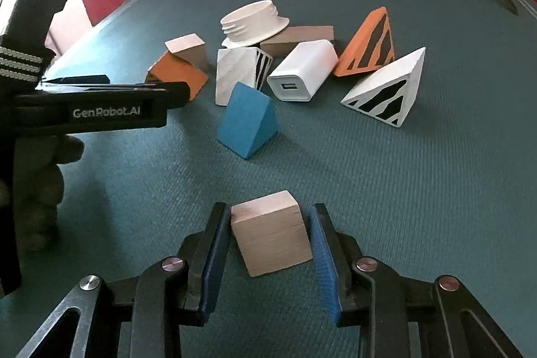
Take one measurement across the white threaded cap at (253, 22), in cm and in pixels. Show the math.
Physical size: about 4.9 cm
Edges: (225, 36), (278, 12)
Size in the image = sqrt((278 - 225)^2 + (36 - 12)^2) = 58 px
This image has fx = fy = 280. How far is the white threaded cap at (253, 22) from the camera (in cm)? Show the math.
Distance = focal length * physical size / size in the image = 280 * 4.9 / 58 = 23.7 cm
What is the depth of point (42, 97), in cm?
9.5
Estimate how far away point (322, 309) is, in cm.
9.9
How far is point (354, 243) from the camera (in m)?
0.09
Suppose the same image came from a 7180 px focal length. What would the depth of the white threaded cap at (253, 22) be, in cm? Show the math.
Distance = focal length * physical size / size in the image = 7180 * 4.9 / 58 = 606.6 cm
